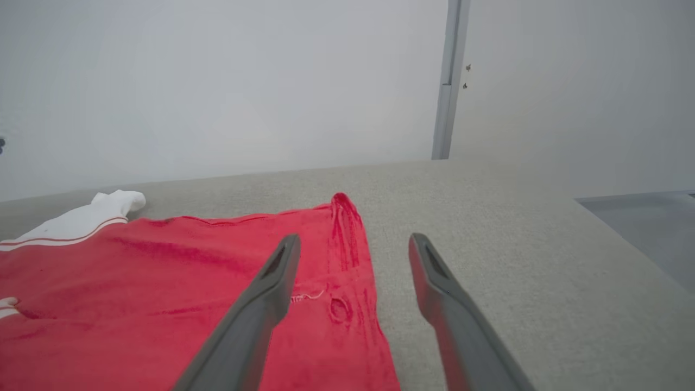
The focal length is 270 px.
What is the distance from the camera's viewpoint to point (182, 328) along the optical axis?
0.647 ft

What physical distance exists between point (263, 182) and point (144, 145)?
0.383 meters

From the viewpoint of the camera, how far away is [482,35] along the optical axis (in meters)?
0.514

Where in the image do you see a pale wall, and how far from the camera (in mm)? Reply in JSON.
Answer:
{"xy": [216, 82], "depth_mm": 527}

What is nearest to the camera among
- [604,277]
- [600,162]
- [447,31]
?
[604,277]

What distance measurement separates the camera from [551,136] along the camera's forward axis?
2.102ft

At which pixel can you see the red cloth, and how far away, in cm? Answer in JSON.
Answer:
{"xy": [163, 294], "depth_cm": 22.7}

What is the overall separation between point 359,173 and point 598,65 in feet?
2.009

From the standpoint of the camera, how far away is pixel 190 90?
531 millimetres

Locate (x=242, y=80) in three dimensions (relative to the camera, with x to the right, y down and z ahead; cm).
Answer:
(-20.8, -22.7, 52.9)

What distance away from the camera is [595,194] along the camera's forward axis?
29.51 inches

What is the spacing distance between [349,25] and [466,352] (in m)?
0.557

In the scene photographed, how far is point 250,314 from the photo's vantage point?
0.237ft

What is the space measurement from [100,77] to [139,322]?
552mm

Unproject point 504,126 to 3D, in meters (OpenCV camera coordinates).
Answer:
(0.372, -0.158, 0.622)

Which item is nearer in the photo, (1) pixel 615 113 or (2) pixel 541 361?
(2) pixel 541 361

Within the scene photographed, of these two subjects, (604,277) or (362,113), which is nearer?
(604,277)

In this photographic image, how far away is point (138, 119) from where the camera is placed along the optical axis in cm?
55.2

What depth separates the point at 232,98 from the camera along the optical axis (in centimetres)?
54.6
